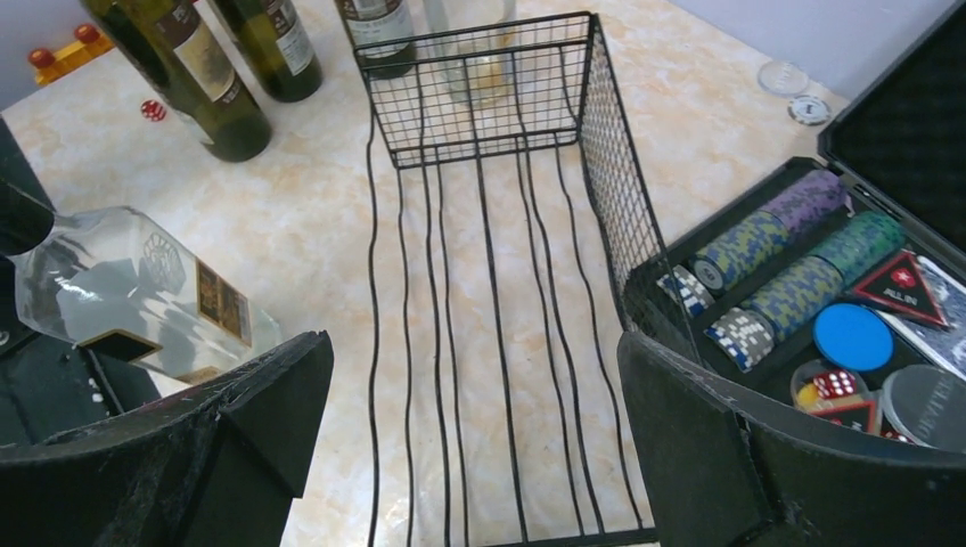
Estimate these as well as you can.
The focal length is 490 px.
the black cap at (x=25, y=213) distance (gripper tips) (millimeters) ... 234
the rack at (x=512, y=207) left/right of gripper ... right
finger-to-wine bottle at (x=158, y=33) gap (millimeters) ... 433
